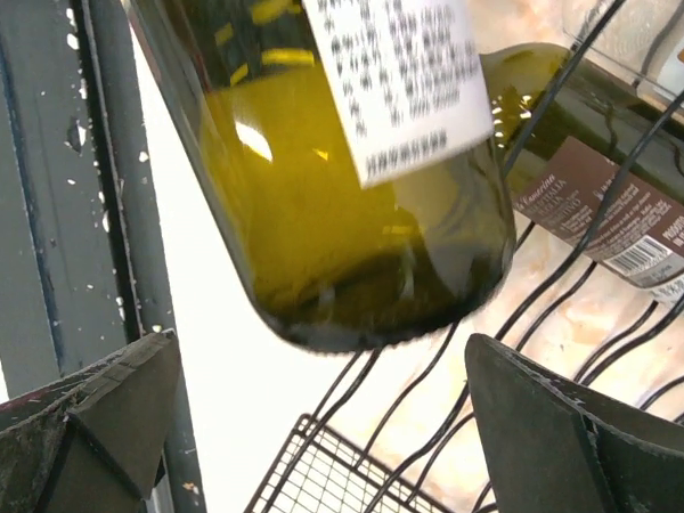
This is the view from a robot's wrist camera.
the rack @ x=332, y=501 from gripper fingertips:
0.25 metres.
gripper lateral delta to the brown label @ x=648, y=242:
Right 0.15 metres.
forward end effector travel left to the brown label @ x=648, y=242:
0.07 metres.
